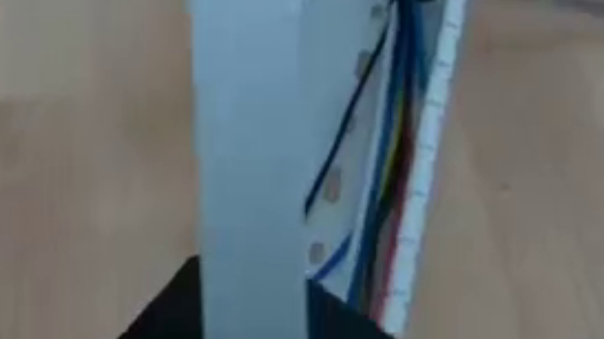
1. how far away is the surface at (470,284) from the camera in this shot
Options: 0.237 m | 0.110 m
0.237 m
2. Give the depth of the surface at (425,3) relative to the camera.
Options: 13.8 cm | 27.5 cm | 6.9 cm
27.5 cm
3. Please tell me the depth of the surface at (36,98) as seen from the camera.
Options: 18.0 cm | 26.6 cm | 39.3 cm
26.6 cm
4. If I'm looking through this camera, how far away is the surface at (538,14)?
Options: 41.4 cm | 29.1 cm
29.1 cm
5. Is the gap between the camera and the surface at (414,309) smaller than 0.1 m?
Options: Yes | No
No
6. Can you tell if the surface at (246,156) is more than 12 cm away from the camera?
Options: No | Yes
No
